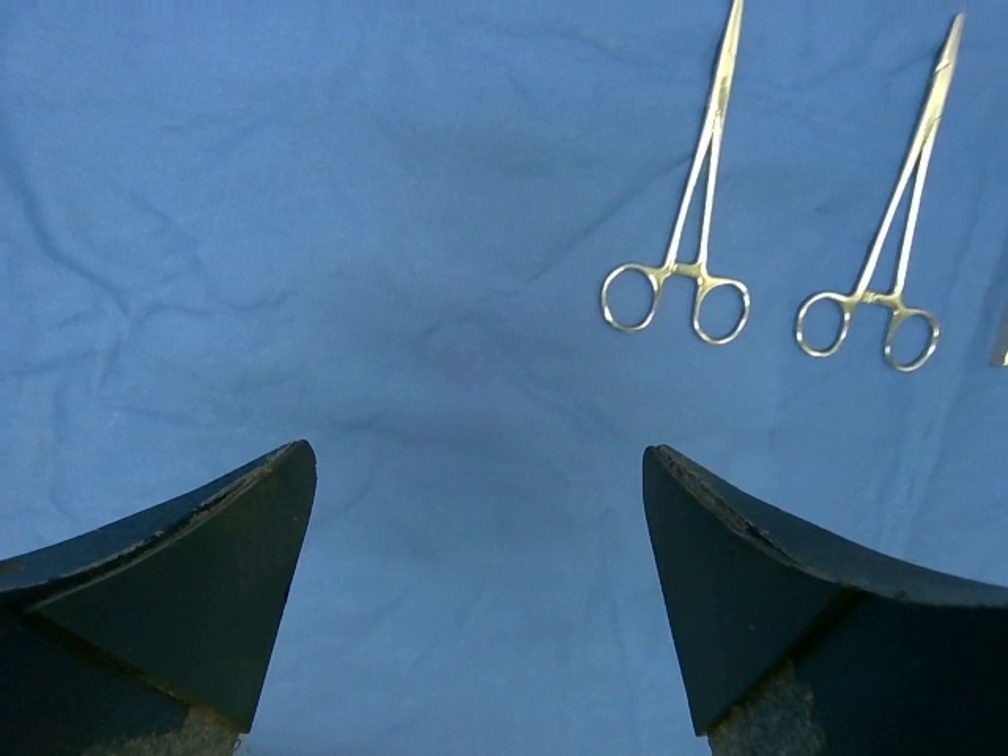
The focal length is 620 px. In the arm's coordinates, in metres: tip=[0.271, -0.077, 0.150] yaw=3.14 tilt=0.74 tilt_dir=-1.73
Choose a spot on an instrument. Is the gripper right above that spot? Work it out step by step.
Instrument: pixel (922, 145)
Where the gripper would land: (451, 378)
Offset right in the image: about 0.218 m
Offset up in the image: about 0.107 m
Image right, in the arm's axes = (cos(yaw), sin(yaw)) = (cos(3.14), sin(3.14)) = (-1.000, 0.002)
Image up, in the arm's axes = (-sin(yaw), cos(yaw)) = (-0.002, -1.000)
Move = offset right * image right + offset up * image up = 0.218 * (-1.000, 0.002) + 0.107 * (-0.002, -1.000) = (-0.218, -0.107) m
New position = tip + move = (0.271, -0.077) + (-0.218, -0.107) = (0.053, -0.184) m
Distance to move = sqrt((-0.218)^2 + (-0.107)^2) = 0.243 m
Lined up (within 0.02 m)? 0.243 >= 0.02, so no
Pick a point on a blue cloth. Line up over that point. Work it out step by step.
Blue cloth: pixel (331, 224)
Where the gripper would land: (451, 378)
Offset right in the image: about -0.051 m
Offset up in the image: about 0.066 m
Image right, in the arm's axes = (cos(yaw), sin(yaw)) = (cos(3.14), sin(3.14)) = (-1.000, 0.002)
Image up, in the arm's axes = (-sin(yaw), cos(yaw)) = (-0.002, -1.000)
Move = offset right * image right + offset up * image up = -0.051 * (-1.000, 0.002) + 0.066 * (-0.002, -1.000) = (0.051, -0.066) m
New position = tip + move = (0.271, -0.077) + (0.051, -0.066) = (0.322, -0.143) m
Distance to move = sqrt(0.051^2 + (-0.066)^2) = 0.083 m
Lined up before the move (within 0.02 m)? 0.083 >= 0.02, so no
